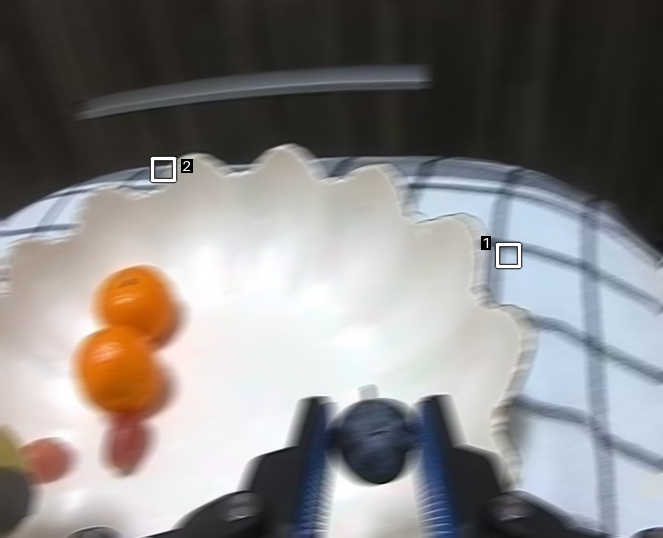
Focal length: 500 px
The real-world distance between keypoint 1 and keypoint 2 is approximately 30.5 cm.
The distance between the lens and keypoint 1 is 28.8 cm.
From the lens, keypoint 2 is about 42.7 cm away.
